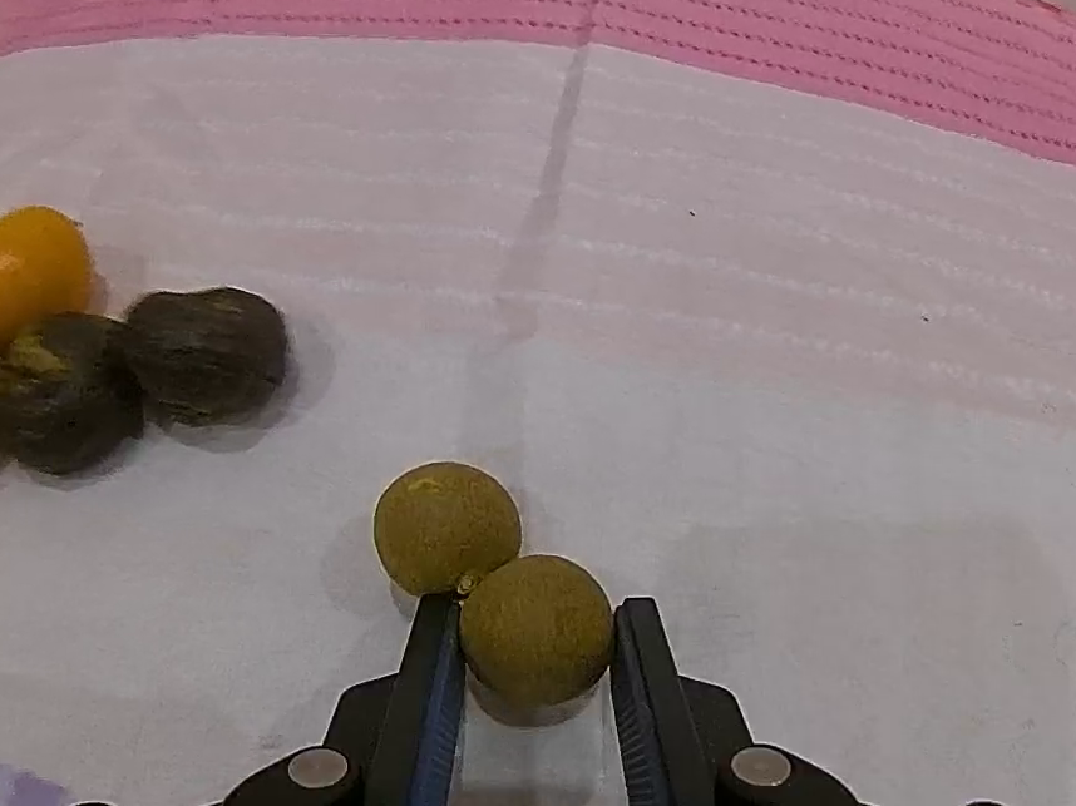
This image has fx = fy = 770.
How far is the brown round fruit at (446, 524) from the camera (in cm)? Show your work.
True span ≈ 2.4 cm
Endpoints: (386, 569), (501, 484)
Span in the image = √((501 − 386)² + (569 − 484)²) = 143 px
Depth = focal length × true span ÷ span in the image = 770 × 2.4 ÷ 143 = 12.9 cm
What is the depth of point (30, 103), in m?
0.231
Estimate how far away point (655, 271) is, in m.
0.192
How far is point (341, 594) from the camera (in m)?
0.145
